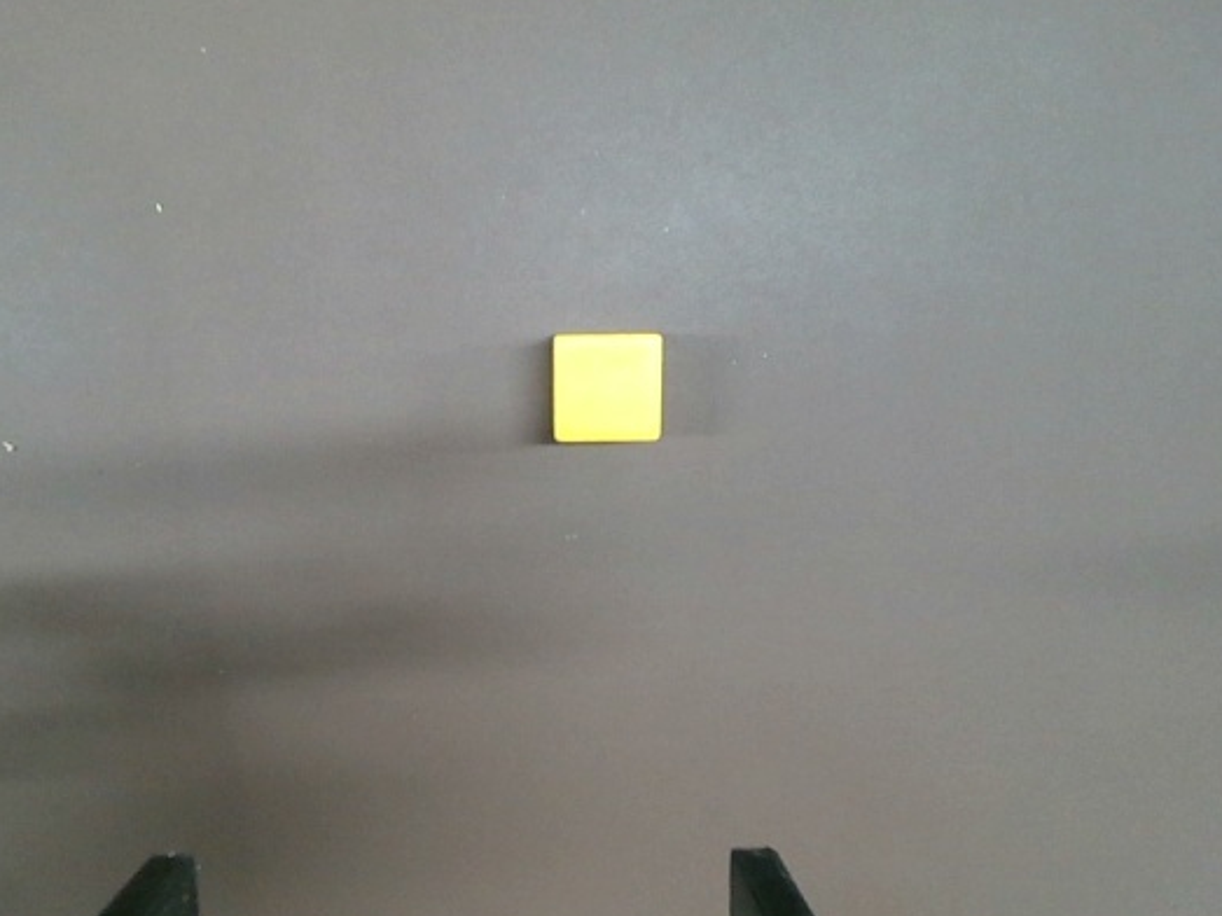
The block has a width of 52 millimetres.
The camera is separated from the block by 437 millimetres.
